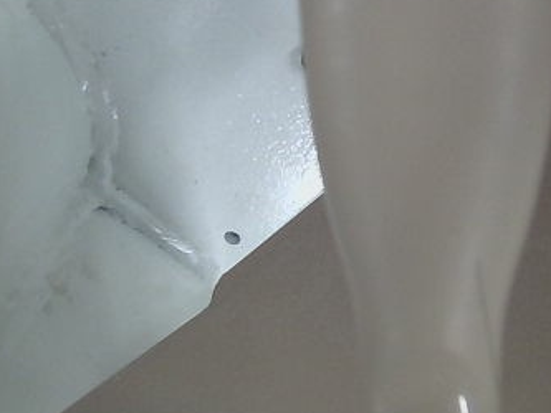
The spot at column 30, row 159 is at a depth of 27.2 centimetres.
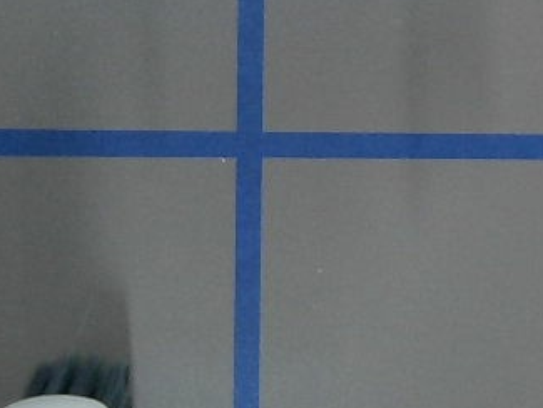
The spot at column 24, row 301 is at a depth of 29.1 centimetres.
